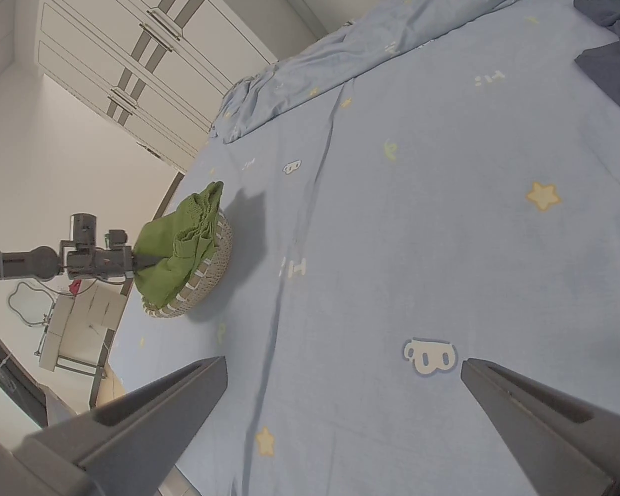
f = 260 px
1. How far does the camera sit from point (121, 202) in meters?
2.98
2. Please tell me the depth of point (143, 132) as seen from the camera. Answer in meters.
1.85
3. Can you tell how far point (308, 446) is from the camera in meters?
0.25
4. Please report the distance between the lens and point (306, 347). Answer in meters.
0.31
